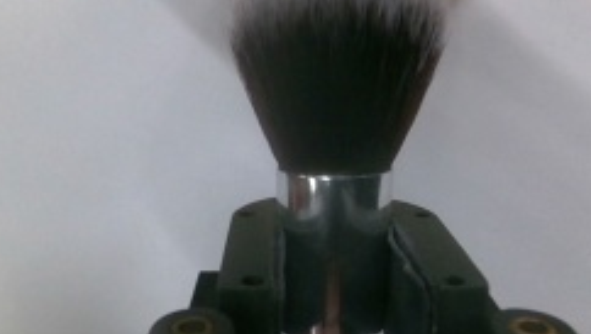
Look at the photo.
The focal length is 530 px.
Prompt: Of point (1, 13) and point (179, 262), which sits deeper in the scene?
Response: point (1, 13)

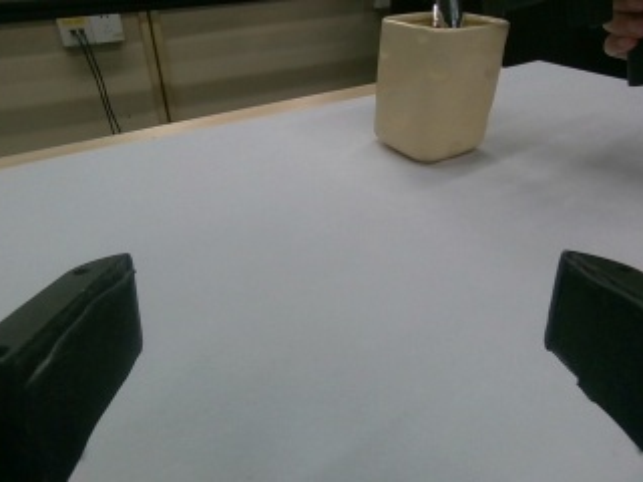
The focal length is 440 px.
Prompt: Of point (471, 165) and point (547, 121), which sits deeper in the scene?
Response: point (547, 121)

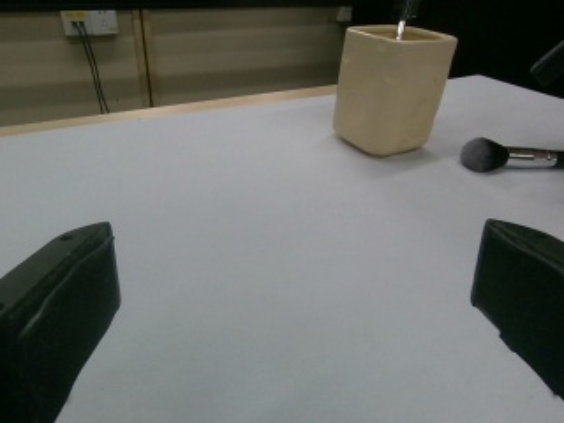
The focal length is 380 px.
Prompt: Of point (11, 55) and point (6, 249), which sits deeper in the scene?
Response: point (11, 55)

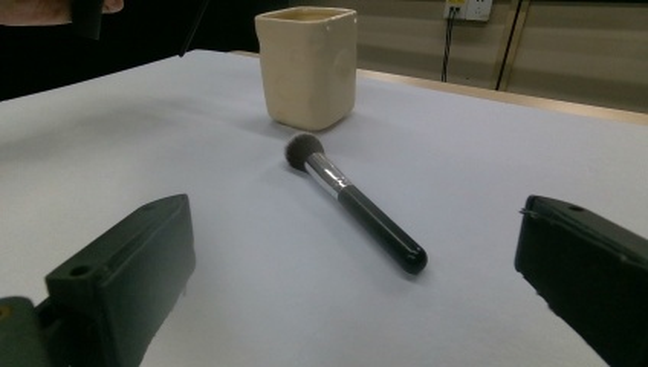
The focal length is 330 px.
Prompt: Of point (283, 271) and point (369, 94), which sits deeper in the scene?
Response: point (369, 94)

